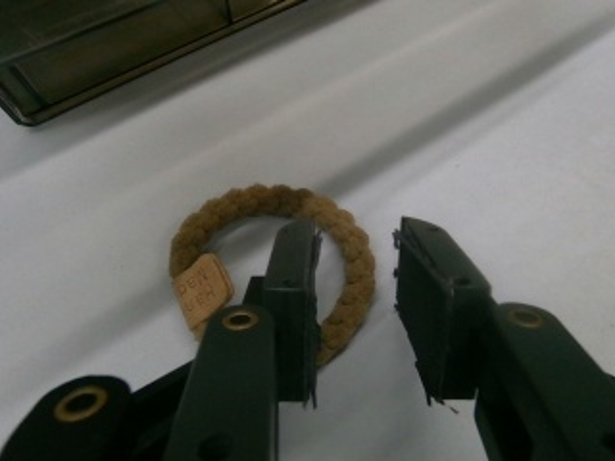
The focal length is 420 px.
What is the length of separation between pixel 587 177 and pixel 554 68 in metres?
0.050

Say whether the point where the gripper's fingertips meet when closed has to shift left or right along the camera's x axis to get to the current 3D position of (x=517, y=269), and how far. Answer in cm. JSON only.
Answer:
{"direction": "right", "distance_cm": 5.1}

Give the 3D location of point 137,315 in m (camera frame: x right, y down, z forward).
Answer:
(-0.047, 0.024, 0.116)

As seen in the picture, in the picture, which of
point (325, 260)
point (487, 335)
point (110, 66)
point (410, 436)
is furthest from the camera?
point (110, 66)

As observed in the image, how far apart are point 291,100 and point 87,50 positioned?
6.8cm

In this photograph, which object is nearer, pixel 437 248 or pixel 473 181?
pixel 437 248

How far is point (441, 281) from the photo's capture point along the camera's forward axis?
75mm

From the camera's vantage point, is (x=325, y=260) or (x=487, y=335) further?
(x=325, y=260)

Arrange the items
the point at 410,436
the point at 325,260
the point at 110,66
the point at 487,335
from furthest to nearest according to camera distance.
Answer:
1. the point at 110,66
2. the point at 325,260
3. the point at 410,436
4. the point at 487,335

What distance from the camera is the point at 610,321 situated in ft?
0.378

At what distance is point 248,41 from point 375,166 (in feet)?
0.245

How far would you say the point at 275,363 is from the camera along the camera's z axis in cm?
6.2

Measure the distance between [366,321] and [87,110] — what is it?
0.121 meters

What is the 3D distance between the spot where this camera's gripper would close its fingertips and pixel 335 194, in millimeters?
28

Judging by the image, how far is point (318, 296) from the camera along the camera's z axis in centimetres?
11.9

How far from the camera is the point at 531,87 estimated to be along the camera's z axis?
154 mm

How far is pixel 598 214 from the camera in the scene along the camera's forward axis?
13.0 centimetres

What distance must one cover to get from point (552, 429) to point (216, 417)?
1.62 inches

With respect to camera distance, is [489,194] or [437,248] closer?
[437,248]

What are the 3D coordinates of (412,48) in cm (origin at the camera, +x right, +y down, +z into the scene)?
(4.1, -7.2, 16.3)

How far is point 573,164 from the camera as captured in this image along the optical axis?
5.46 inches

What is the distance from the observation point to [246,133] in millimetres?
144

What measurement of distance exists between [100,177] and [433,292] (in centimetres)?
11.2

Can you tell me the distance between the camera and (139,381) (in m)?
0.109

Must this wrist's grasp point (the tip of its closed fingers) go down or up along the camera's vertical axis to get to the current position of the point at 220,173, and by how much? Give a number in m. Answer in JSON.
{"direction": "up", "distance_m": 0.026}

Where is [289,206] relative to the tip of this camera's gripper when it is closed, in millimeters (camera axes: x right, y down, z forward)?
(-17, -15, 13)

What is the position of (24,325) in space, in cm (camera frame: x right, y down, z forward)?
(-7.8, 2.6, 11.5)
